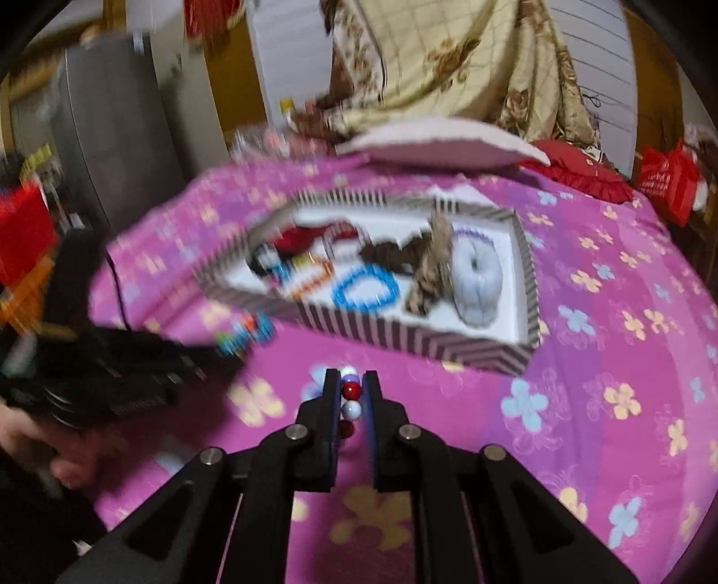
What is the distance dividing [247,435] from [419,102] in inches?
40.83

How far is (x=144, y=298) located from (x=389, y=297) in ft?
1.158

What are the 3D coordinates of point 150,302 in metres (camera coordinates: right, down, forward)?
(-0.282, -0.007, 0.321)

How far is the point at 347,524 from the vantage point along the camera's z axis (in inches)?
4.72

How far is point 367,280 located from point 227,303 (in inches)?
5.88

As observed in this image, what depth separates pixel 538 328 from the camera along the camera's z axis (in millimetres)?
153

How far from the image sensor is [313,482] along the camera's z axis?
6.4cm

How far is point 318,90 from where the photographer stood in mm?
948

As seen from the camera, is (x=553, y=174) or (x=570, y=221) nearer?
(x=570, y=221)

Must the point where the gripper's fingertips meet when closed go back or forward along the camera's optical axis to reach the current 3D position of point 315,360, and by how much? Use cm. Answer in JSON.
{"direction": "forward", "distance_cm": 8.5}

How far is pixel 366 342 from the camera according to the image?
21.4 centimetres

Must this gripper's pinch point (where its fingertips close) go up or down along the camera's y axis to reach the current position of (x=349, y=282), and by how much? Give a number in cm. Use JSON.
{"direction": "up", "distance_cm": 6.1}

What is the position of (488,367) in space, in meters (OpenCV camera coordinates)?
(0.103, 0.044, 0.177)

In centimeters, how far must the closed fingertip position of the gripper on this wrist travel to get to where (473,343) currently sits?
9.1

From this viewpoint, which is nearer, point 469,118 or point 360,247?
point 360,247

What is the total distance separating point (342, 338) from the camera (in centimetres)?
22.5

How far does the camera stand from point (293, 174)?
0.658 metres

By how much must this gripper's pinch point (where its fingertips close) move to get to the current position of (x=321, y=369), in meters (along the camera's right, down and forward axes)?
(-0.020, 0.011, 0.077)

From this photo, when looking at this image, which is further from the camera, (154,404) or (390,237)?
(390,237)

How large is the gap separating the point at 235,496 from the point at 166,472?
0.153m

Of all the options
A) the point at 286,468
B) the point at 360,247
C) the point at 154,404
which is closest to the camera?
the point at 286,468

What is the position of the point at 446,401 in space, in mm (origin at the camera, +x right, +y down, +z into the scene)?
(68, 64, 171)

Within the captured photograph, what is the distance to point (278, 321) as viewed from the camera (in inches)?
9.85

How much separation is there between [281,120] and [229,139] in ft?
1.812

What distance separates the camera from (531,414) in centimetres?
14.7

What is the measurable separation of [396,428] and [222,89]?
168.3 cm

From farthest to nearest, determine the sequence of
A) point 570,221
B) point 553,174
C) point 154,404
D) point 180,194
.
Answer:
point 180,194, point 553,174, point 570,221, point 154,404
